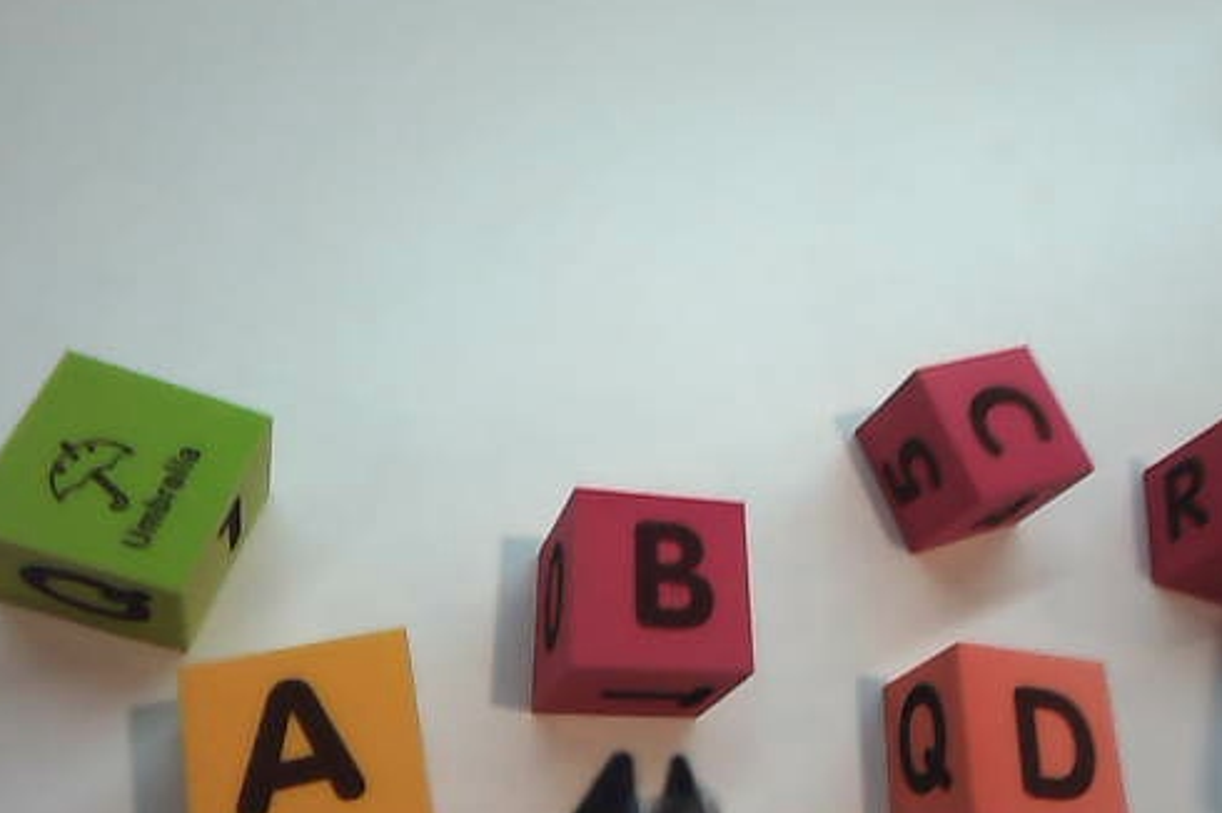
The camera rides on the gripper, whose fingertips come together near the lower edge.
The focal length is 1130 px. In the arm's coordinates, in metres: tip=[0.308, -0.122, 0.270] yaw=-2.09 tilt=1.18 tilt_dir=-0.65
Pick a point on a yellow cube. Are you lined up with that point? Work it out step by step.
Yellow cube: pixel (305, 769)
Spot straight below the gripper: below the image
Error right in the image ≈ -0.039 m
Error up in the image ≈ 0.050 m
Image right, in the arm's axes = (cos(yaw), sin(yaw)) = (cos(-2.09), sin(-2.09)) = (-0.496, -0.868)
Image up, in the arm's axes = (-sin(yaw), cos(yaw)) = (0.868, -0.496)
Move = error right × image right + error up × image up = -0.039 × (-0.496, -0.868) + 0.050 × (0.868, -0.496) = (0.063, 0.009) m
Goal = tip + move = (0.308, -0.122) + (0.063, 0.009) = (0.371, -0.113) m
Length of the move = √(0.063² + 0.009²) = 0.064 m
Lined up (within 0.02 m)? 0.064 ≥ 0.02, so no
